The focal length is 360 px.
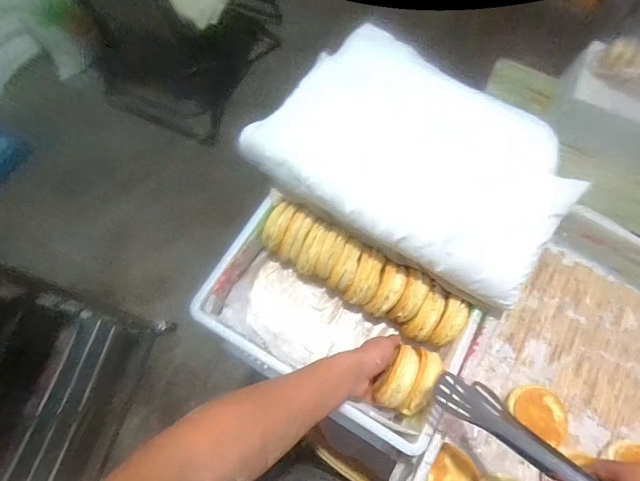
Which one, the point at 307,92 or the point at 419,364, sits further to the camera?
the point at 307,92

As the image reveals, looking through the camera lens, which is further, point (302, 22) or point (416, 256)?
point (302, 22)

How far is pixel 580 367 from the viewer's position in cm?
67.0

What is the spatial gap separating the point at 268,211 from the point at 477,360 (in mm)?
418

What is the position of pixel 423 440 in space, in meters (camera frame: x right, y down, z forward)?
(0.151, 0.290, 0.519)

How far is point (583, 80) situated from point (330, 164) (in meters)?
1.124

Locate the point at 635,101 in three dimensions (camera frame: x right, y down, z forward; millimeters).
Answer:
(1004, -440, 1137)

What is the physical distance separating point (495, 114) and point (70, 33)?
196.6 cm

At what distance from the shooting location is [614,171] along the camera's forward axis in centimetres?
126.1

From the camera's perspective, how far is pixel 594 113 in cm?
121.7

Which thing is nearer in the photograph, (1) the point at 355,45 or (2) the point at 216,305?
(2) the point at 216,305

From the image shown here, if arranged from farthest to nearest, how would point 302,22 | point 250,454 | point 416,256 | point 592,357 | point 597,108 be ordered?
point 302,22
point 597,108
point 592,357
point 416,256
point 250,454

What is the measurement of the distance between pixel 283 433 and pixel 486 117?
26.02 inches

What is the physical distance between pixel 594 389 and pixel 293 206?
64.7 centimetres

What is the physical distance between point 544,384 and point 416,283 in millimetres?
316

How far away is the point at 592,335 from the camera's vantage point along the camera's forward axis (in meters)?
0.695

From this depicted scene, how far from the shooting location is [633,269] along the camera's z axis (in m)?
0.710

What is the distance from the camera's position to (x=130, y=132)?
1586 millimetres

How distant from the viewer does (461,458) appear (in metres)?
0.576

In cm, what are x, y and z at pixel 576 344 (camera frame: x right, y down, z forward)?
(49.1, 20.0, 68.5)

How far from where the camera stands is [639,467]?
0.319 meters

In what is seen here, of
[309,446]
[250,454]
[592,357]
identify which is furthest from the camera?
[309,446]

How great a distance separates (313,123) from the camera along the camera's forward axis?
616mm
